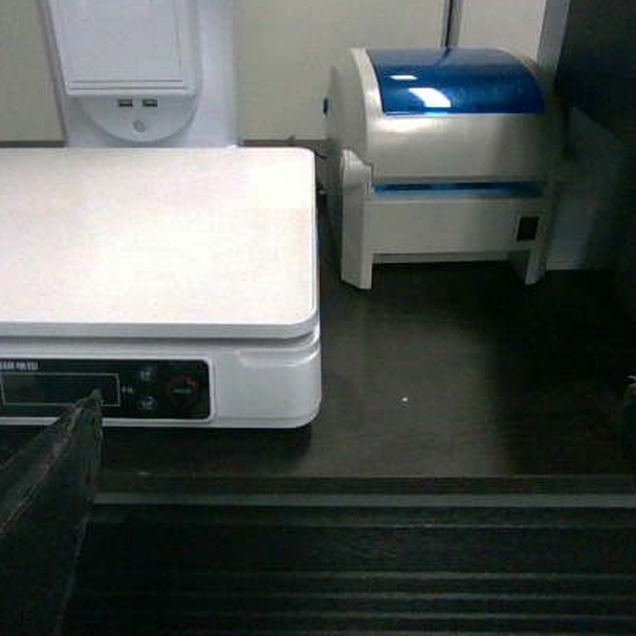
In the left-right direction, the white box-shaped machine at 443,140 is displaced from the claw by 98 millimeters to the right.
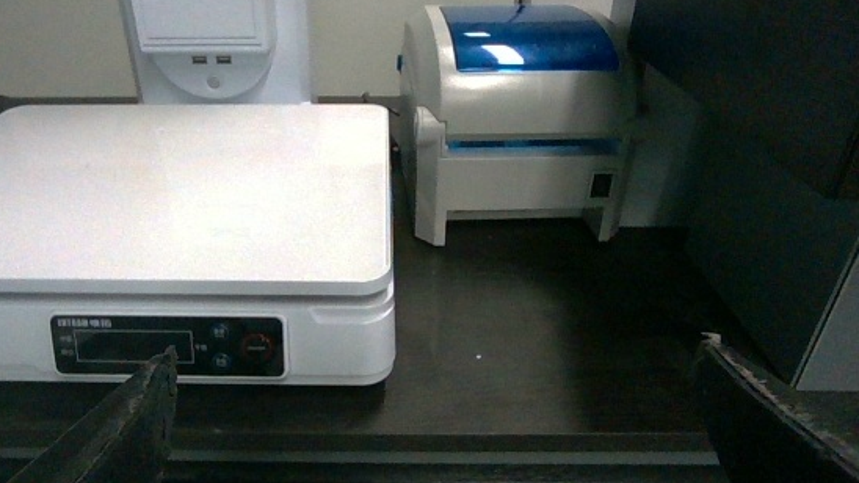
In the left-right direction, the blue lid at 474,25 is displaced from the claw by 69 millimeters to the right.
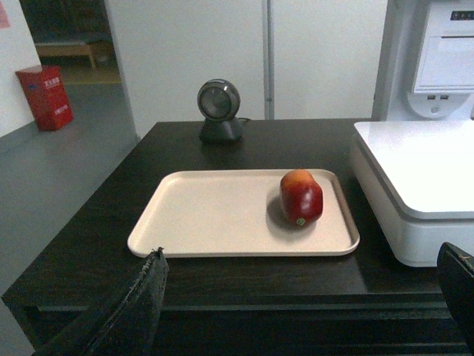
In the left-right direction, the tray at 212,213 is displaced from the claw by 95 millimeters to the left.
